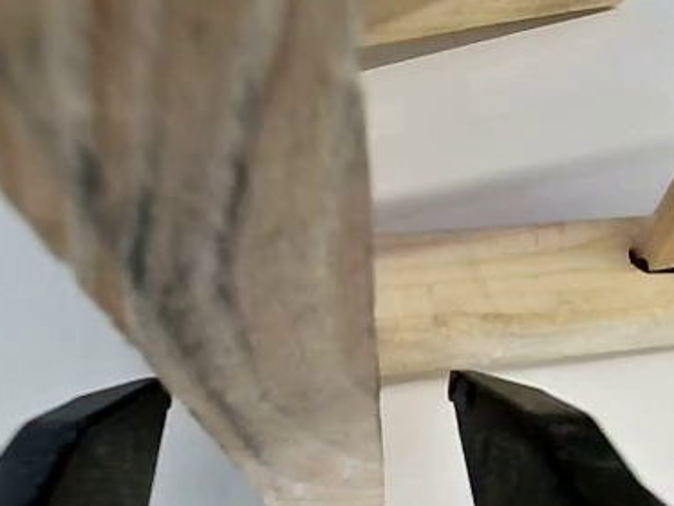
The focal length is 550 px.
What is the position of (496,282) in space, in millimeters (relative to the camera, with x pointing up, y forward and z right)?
(-10, 175, 50)

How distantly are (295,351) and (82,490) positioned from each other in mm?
33

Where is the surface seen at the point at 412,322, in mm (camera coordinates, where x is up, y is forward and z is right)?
(-21, 165, 23)

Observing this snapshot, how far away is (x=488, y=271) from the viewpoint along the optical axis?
0.177 metres

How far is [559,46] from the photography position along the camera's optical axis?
293 millimetres

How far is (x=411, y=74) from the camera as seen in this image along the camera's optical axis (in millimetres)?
280

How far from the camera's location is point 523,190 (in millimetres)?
230

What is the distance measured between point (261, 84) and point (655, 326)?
16.1 centimetres

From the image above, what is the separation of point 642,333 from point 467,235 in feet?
0.205

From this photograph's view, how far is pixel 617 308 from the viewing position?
16.8 cm

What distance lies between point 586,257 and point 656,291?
0.023 m

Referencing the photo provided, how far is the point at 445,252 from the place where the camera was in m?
0.183

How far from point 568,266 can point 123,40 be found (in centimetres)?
16.0

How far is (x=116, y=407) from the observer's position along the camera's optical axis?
0.077m

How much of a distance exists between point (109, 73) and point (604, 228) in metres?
0.176

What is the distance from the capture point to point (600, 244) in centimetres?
18.4

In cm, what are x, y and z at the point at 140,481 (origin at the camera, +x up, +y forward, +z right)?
(-3.6, 8.2, -3.1)

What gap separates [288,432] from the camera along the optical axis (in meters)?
0.092
